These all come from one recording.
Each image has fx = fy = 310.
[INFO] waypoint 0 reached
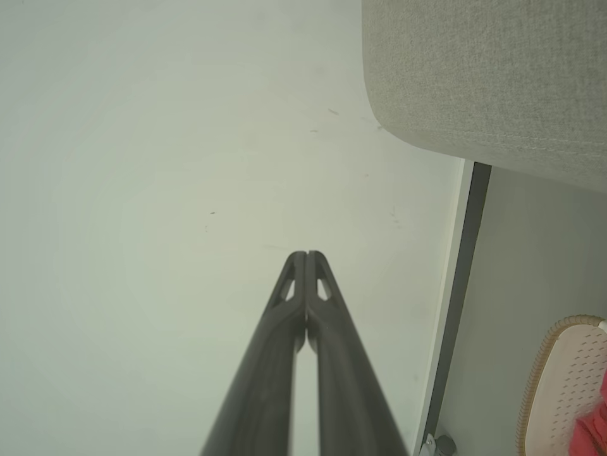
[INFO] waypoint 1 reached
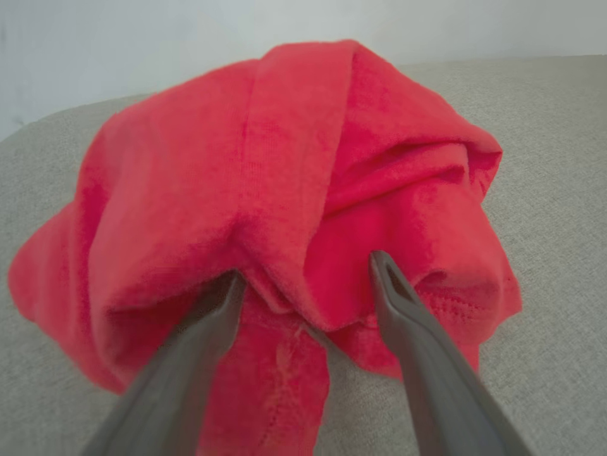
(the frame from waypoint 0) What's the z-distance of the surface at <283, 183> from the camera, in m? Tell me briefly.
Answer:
Estimated at 0.625 m.
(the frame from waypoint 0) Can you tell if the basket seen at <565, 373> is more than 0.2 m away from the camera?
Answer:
Yes.
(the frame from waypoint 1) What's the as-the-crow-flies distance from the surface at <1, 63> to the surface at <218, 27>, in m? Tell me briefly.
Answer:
Around 0.232 m.
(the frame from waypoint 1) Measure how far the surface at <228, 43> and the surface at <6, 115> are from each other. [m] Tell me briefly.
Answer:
That's roughly 0.275 m.
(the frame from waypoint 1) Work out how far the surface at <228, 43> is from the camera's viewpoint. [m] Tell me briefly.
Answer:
Its depth is about 0.392 m.
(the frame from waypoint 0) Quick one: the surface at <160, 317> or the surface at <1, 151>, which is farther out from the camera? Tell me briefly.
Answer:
It would be the surface at <160, 317>.
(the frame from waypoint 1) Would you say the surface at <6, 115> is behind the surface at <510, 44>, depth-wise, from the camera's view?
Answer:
No.
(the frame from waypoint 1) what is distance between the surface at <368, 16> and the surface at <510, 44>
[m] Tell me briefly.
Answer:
That's roughly 0.293 m.
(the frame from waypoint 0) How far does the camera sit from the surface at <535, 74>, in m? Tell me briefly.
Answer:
It's about 0.152 m away.
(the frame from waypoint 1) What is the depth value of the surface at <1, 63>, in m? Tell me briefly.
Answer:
Roughly 0.330 m from the viewpoint.
